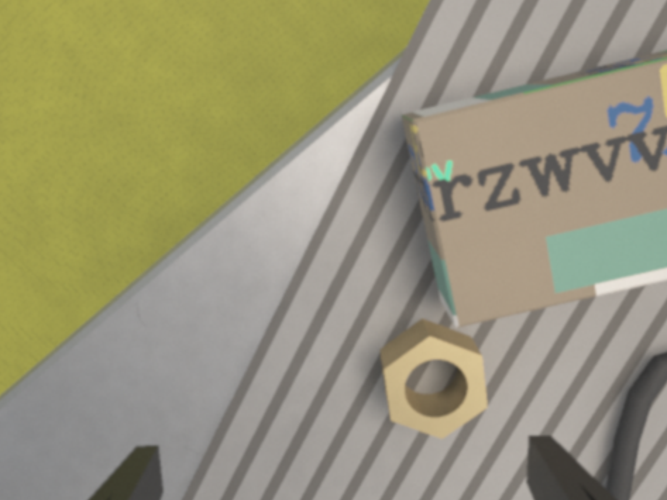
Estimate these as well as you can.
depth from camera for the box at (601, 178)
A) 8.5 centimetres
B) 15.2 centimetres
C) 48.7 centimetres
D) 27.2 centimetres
B

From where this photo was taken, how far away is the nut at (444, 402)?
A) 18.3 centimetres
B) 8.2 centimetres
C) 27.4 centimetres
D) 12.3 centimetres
A

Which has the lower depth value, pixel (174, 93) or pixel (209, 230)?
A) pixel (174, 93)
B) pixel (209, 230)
B

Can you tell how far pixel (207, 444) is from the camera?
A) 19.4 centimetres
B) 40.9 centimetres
A

